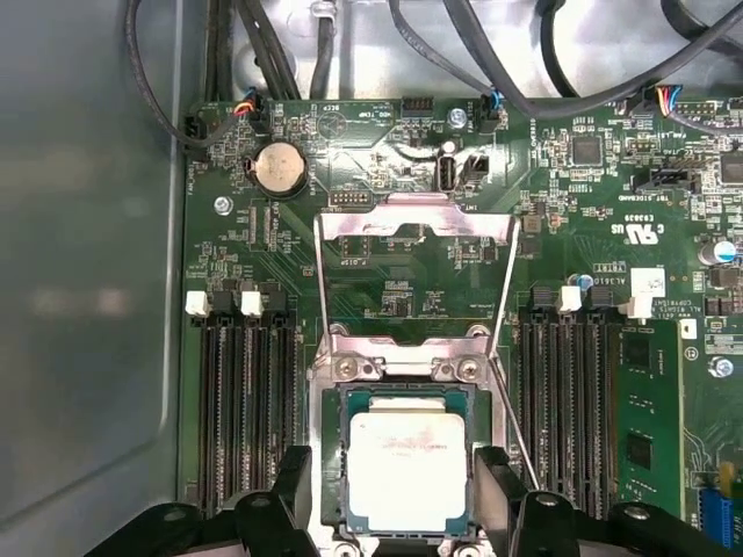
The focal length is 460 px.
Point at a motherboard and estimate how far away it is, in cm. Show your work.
Pixel: (615, 335)
Endpoints: (458, 535), (473, 99)
Apparent size = √((473 - 458)² + (535 - 99)²) = 436 px
Actual size ≈ 16.9 cm
Depth = focal length × actual size / apparent size = 460 × 16.9 / 436 = 17.8 cm
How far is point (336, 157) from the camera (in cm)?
18.6
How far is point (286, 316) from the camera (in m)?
0.171
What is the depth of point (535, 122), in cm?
18.5
